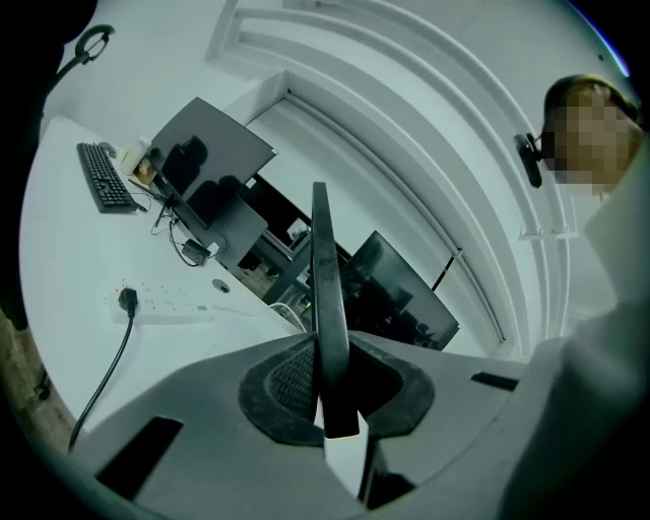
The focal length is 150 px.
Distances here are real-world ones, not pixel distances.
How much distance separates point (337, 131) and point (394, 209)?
62.0 centimetres

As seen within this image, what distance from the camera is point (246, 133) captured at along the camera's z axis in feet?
1.369

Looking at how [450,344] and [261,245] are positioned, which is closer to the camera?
[261,245]

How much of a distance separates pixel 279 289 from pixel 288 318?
0.852 feet

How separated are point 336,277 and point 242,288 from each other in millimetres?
549

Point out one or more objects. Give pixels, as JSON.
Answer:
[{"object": "power strip", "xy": [163, 302]}]

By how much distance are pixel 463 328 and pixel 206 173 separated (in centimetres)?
198.4

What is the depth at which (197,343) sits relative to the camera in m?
0.220

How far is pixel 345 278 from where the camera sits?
1.482 feet

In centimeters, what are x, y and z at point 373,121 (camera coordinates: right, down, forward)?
(25.0, -74.2, 64.7)

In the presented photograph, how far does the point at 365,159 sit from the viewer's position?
0.854 meters

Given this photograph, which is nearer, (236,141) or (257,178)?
(236,141)

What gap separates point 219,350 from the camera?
251mm

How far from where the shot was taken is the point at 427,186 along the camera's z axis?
77.0 cm

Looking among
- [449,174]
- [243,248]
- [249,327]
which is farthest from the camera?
[449,174]

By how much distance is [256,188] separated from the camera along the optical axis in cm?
85.9

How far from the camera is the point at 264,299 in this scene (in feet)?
2.795

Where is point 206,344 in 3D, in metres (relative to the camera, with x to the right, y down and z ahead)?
(-0.241, 0.174, 0.237)
